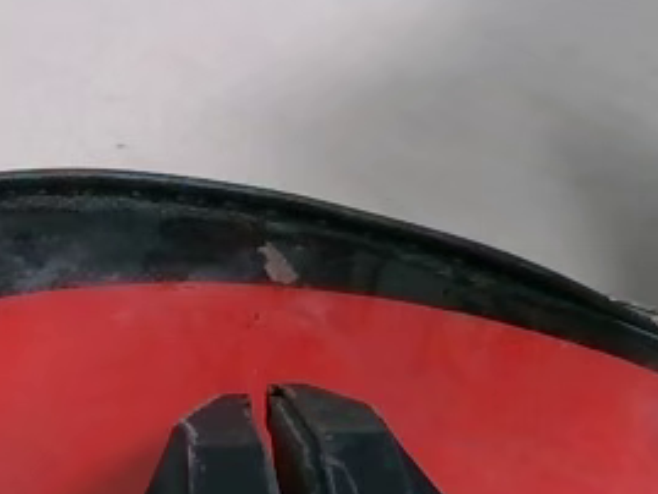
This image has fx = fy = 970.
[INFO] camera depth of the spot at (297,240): 143 millimetres.
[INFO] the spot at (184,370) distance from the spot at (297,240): 31 millimetres.
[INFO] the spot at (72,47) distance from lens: 213 millimetres.
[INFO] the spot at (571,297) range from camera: 145 millimetres.
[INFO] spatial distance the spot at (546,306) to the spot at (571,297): 4 millimetres.
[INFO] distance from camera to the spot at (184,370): 120 millimetres.
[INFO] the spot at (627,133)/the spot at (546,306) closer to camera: The spot at (546,306).
